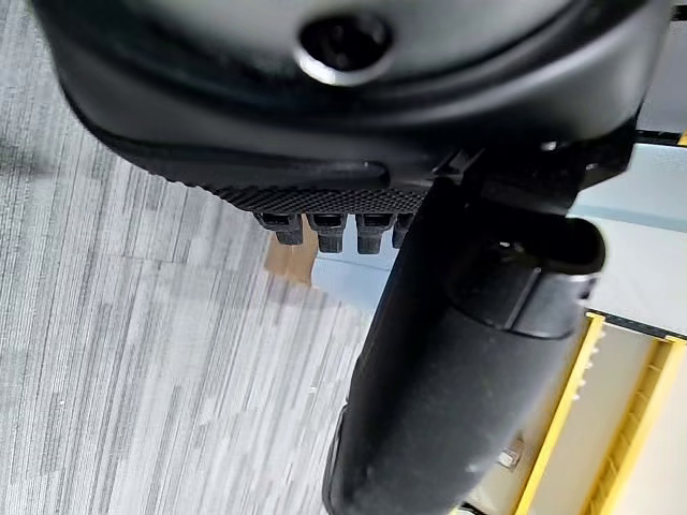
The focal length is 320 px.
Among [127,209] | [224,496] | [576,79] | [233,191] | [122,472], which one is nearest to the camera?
[576,79]

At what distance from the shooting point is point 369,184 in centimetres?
6.6

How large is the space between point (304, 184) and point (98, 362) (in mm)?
781

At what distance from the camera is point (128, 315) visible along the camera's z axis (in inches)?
25.74

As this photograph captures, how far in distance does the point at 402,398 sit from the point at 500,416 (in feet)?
0.06

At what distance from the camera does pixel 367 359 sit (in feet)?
0.24

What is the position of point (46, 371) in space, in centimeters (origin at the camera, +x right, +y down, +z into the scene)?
(-55.2, 17.6, 57.1)

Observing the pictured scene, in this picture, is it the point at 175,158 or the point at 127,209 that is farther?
the point at 127,209

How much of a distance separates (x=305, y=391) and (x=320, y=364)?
118 mm

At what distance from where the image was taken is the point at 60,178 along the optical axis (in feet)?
1.65

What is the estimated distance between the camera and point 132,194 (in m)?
0.59

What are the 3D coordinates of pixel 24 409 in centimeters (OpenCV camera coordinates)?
(-58.3, 23.9, 55.7)

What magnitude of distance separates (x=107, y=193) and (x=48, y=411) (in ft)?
1.36

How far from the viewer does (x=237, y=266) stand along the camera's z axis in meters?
0.84

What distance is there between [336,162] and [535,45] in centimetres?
3.4

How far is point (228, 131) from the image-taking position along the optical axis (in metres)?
0.06

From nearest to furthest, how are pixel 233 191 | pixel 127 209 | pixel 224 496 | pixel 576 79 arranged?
pixel 576 79 < pixel 233 191 < pixel 127 209 < pixel 224 496

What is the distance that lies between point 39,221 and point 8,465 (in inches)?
17.43

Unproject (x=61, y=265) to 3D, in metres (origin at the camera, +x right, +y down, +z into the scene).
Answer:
(-0.495, -0.010, 0.540)

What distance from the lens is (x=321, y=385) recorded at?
141.5cm

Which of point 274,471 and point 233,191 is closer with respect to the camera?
point 233,191

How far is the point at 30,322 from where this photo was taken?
0.53 m
